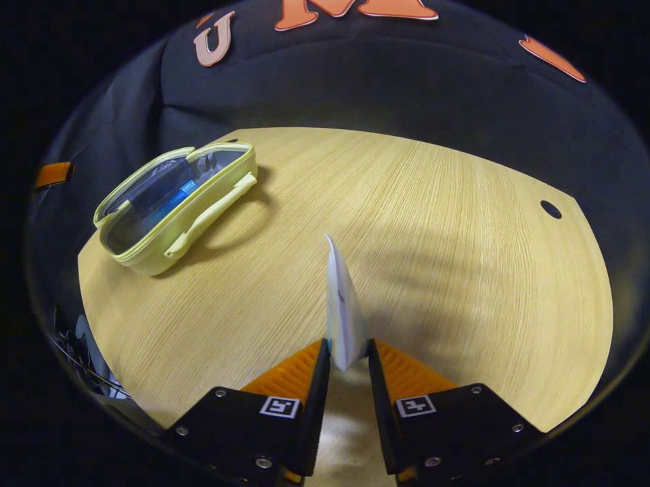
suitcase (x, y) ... [170, 203]
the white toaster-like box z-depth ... No white toaster-like box visible.
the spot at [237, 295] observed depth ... 0.220 m.
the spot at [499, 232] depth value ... 0.225 m.
